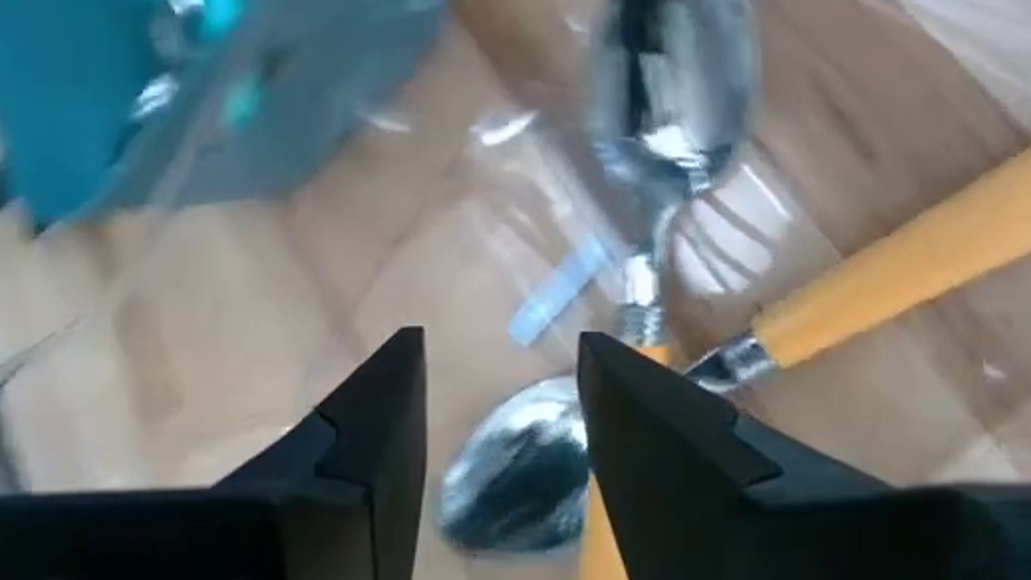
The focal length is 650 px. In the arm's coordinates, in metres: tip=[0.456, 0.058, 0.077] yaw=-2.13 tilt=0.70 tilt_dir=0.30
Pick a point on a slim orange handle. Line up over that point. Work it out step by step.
Slim orange handle: at (1012, 213)
Spot straight below the gripper: (647, 331)
Error right in the image ≈ 0.077 m
Error up in the image ≈ 0.027 m
Image right, in the arm's axes = (cos(yaw), sin(yaw)) = (cos(-2.13), sin(-2.13)) = (-0.531, -0.848)
Image up, in the arm's axes = (-sin(yaw), cos(yaw)) = (0.848, -0.531)
Move = error right · image right + error up · image up = 0.077 · (-0.531, -0.848) + 0.027 · (0.848, -0.531) = (-0.018, -0.080) m
New position = tip + move = (0.456, 0.058) + (-0.018, -0.080) = (0.438, -0.022) m
Length of the move = √((-0.018)² + (-0.080)²) = 0.082 m
Lined up to begin with (within 0.02 m)? 0.082 ≥ 0.02, so no
